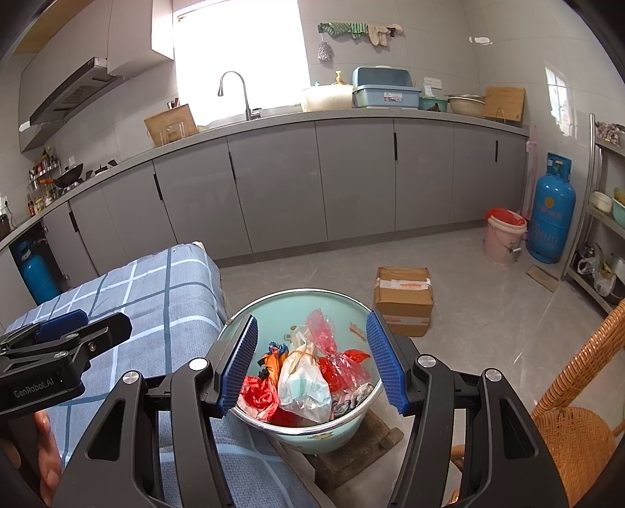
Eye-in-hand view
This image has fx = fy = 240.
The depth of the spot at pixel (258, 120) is 0.961m.
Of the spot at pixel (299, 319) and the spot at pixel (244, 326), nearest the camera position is the spot at pixel (244, 326).
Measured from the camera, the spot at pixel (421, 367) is 0.071m away.
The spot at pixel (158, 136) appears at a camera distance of 1.261m.
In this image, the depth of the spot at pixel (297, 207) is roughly 1.219m.
